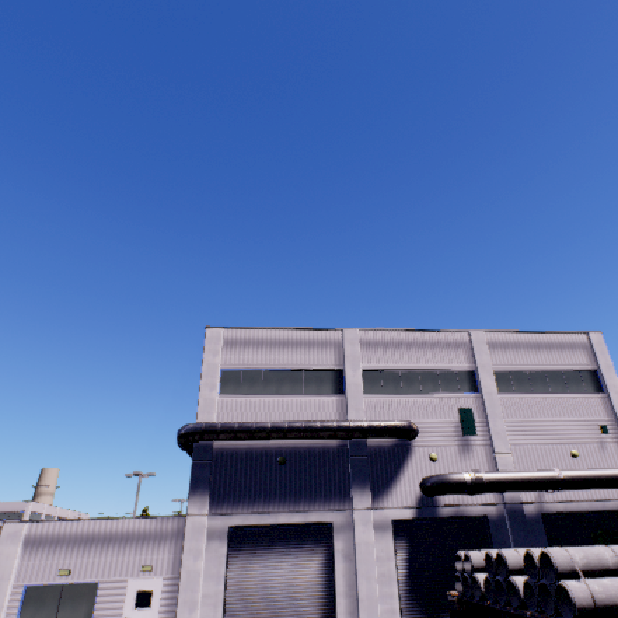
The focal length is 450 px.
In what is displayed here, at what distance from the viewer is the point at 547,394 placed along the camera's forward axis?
1020 inches

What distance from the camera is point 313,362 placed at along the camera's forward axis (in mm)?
26028

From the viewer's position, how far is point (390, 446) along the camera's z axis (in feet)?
78.5

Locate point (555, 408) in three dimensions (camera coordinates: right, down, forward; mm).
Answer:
(14592, 6079, 25519)

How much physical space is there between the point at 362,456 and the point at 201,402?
9.01m

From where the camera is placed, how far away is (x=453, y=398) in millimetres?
25434

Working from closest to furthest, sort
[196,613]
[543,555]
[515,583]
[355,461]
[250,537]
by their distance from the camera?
[543,555], [515,583], [196,613], [250,537], [355,461]

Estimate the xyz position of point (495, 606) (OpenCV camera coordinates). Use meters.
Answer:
(6.34, 10.18, 14.71)

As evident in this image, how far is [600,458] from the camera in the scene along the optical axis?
24.2 metres

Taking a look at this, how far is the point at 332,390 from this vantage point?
25.4m

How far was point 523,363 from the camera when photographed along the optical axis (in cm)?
2680

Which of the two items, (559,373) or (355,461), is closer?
(355,461)

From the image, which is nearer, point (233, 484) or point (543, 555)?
point (543, 555)

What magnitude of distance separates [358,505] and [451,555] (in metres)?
5.27

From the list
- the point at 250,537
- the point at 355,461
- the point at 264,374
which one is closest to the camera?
the point at 250,537

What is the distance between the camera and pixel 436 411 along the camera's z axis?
2501 centimetres

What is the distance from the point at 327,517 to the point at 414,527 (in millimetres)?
4484

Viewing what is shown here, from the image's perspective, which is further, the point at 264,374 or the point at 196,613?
the point at 264,374

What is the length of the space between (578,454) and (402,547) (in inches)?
442

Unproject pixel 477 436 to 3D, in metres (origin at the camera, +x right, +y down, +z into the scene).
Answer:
(9.46, 7.33, 24.44)

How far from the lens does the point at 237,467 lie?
2298 cm

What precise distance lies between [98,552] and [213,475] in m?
5.78

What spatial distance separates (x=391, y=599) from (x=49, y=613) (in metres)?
15.0
